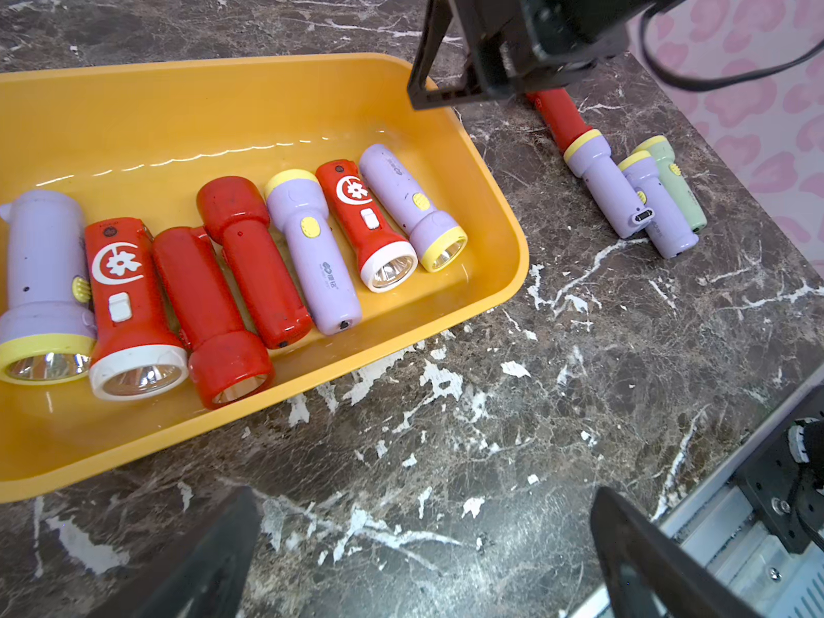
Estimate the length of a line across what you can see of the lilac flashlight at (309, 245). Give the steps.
Real span ≈ 12.5 cm
Edge pixels: (285, 171), (338, 331)
Span in the image = sqrt((338 - 285)^2 + (331 - 171)^2) = 169 px
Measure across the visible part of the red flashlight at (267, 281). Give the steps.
Real span ≈ 12.4 cm
Edge pixels: (217, 179), (297, 340)
Span in the image = sqrt((297 - 217)^2 + (340 - 179)^2) = 180 px
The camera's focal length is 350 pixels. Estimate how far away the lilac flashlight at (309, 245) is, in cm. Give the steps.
Distance from the camera = focal length * real span / span in the image = 350 * 12.5 / 169 = 25.9 cm
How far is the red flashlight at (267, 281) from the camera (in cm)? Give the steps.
Distance from the camera = focal length * real span / span in the image = 350 * 12.4 / 180 = 24.1 cm
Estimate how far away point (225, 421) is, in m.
0.175
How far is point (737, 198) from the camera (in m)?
0.500
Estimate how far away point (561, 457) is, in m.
0.284
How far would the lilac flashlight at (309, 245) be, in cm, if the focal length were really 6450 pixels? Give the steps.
Distance from the camera = focal length * real span / span in the image = 6450 * 12.5 / 169 = 477.1 cm
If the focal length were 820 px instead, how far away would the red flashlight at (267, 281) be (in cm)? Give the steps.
Distance from the camera = focal length * real span / span in the image = 820 * 12.4 / 180 = 56.5 cm
